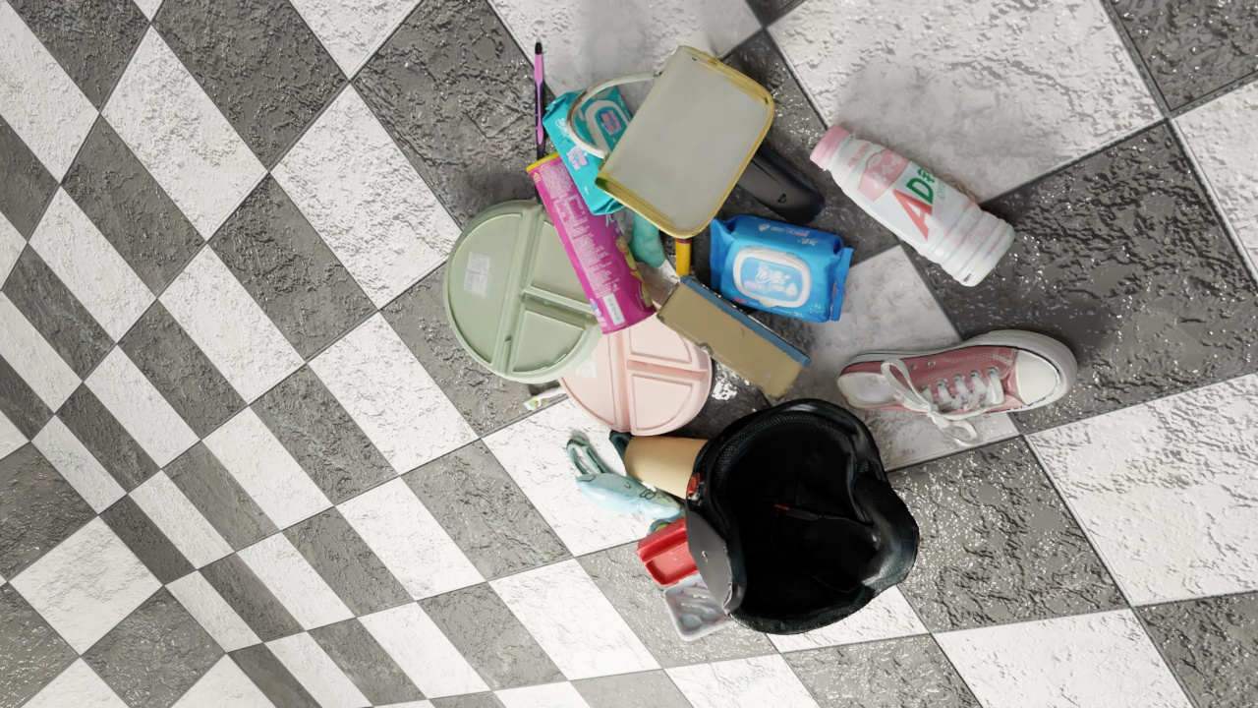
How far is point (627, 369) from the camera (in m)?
1.125
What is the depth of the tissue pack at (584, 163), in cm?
95.0
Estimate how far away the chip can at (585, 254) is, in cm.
102.7
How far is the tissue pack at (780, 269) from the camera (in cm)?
96.2
